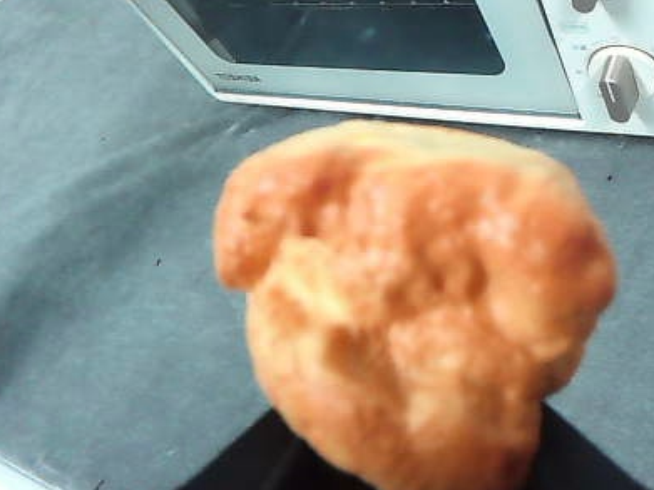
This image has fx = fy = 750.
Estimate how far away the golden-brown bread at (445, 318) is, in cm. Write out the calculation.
Actual span ~ 4.7 cm
Opposite edges: (217, 207), (569, 378)
Span in the image = sqrt((569 - 217)**2 + (378 - 207)**2) = 391 px
Distance = focal length * actual span / span in the image = 750 * 4.7 / 391 = 9.0 cm
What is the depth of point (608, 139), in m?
0.450
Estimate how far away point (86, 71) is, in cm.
73.7
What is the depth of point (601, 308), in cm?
8.9
